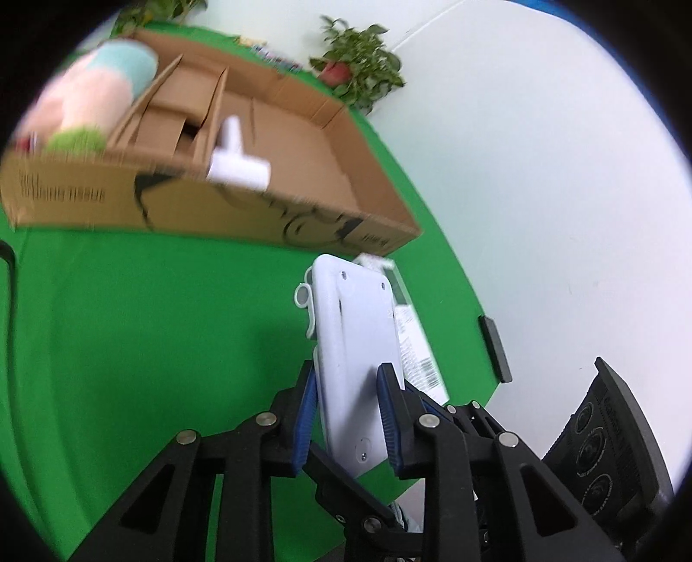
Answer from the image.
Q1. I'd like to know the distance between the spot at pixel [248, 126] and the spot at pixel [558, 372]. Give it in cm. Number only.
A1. 86

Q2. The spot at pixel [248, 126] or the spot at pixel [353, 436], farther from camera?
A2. spot at pixel [248, 126]

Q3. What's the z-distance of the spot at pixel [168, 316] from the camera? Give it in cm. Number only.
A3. 16

